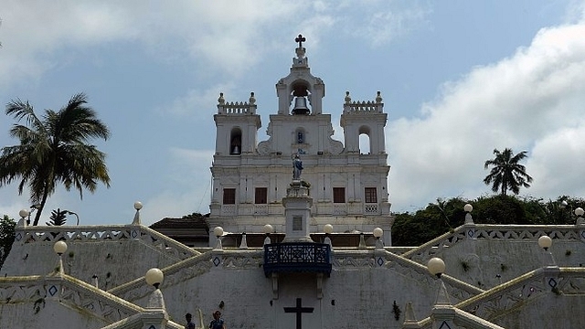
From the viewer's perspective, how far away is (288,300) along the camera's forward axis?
22.7 metres

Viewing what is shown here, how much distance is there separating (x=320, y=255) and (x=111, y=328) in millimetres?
11288

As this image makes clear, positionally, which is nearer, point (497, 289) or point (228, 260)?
point (497, 289)

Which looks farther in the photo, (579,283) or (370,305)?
(370,305)

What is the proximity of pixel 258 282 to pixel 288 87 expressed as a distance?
2469 centimetres

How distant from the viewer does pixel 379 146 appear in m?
42.9

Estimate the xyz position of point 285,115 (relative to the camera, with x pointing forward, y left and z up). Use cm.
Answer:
(4372, 52, 372)

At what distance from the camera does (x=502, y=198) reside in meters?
49.6

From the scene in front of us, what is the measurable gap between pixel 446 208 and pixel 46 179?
35.3 metres

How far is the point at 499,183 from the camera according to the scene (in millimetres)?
61938

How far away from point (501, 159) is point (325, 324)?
152 ft

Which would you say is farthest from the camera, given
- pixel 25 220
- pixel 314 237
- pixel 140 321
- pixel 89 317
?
pixel 314 237

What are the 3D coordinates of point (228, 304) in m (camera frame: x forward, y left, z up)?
(22.44, 2.52, -5.48)

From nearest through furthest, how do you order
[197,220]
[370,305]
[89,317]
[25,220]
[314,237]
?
[89,317] → [370,305] → [25,220] → [314,237] → [197,220]

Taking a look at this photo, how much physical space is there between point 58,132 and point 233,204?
14.1 m

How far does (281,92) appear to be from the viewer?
147ft

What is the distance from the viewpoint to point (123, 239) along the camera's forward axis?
84.3 ft

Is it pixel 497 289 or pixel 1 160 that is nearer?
pixel 497 289

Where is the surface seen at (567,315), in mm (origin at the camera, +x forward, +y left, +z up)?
(16359, -7824, -4309)

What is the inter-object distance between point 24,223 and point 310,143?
22243 millimetres

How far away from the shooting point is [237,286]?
22.8m

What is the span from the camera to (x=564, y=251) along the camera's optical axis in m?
25.1

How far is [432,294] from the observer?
71.7 ft
